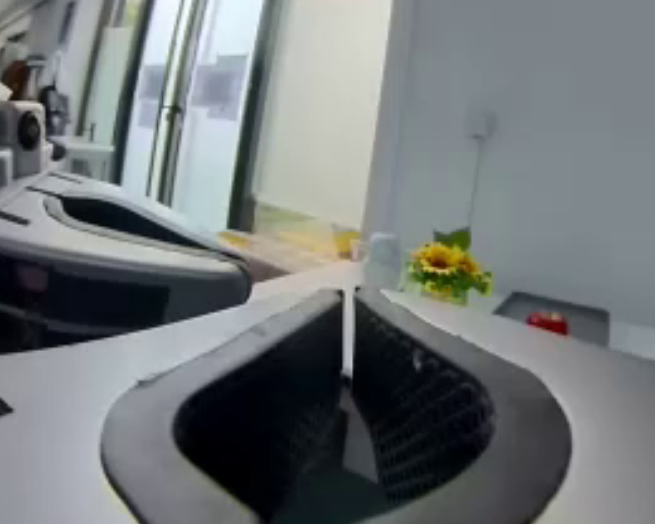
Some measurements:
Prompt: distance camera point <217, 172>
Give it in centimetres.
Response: 229.3cm

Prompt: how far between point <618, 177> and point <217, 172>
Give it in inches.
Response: 81.6in

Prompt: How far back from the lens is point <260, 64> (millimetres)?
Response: 1930mm

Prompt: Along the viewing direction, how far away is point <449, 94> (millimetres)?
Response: 1124mm

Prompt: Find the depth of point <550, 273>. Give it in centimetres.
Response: 107.5cm

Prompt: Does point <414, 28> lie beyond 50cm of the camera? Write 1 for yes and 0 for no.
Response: 1

